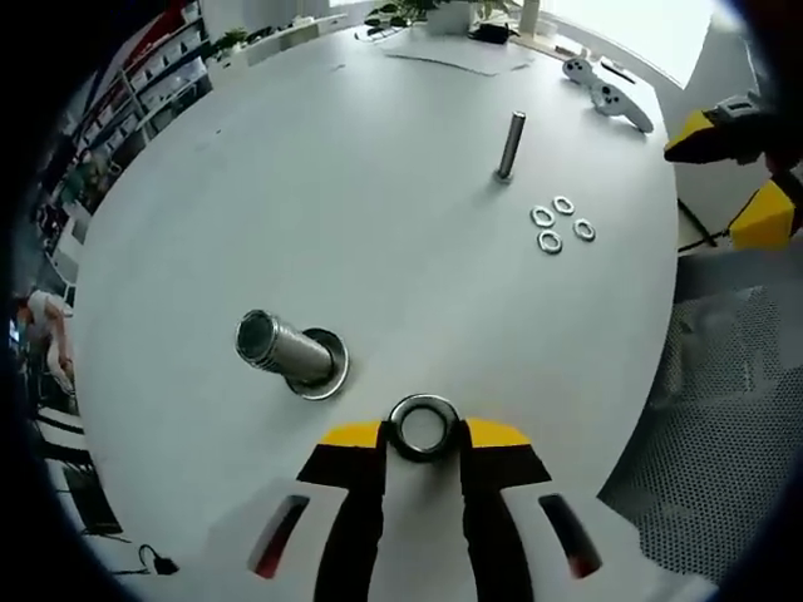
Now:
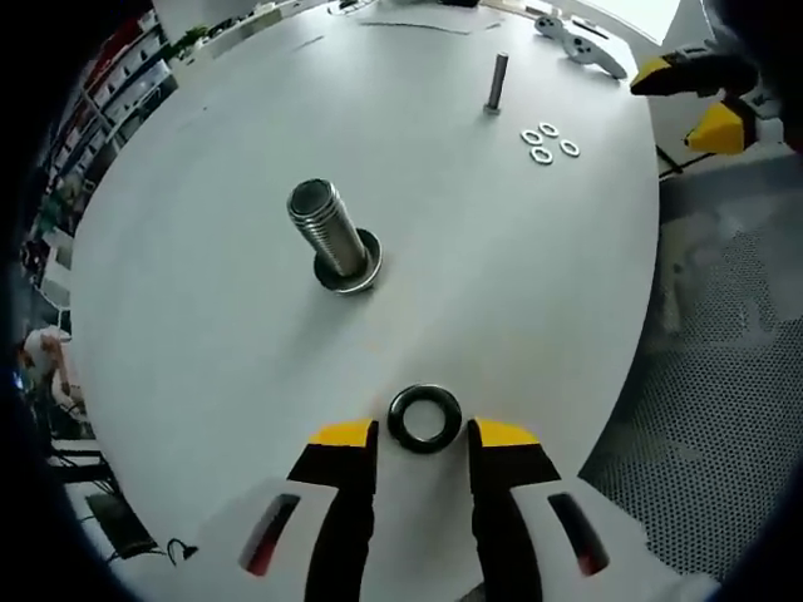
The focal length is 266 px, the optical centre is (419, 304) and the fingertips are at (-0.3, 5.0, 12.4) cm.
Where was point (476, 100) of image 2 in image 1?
[488, 164]
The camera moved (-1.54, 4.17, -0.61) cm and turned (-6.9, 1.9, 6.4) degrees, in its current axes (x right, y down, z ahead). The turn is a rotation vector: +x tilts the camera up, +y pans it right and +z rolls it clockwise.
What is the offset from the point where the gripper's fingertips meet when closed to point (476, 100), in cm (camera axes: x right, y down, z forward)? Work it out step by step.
In image 1: (488, 164)
Lens distortion: too large to triangulate
Depth by eye ≈ 18.8 cm
Right of the camera ≈ 5.2 cm
Down from the camera ≈ -18.8 cm
Offset = (right, down, depth) − fingertips = (5.2, -18.8, 18.8) − (-0.3, 5.0, 12.4) = (5.5, -23.8, 6.4) cm
Between the fingers? no
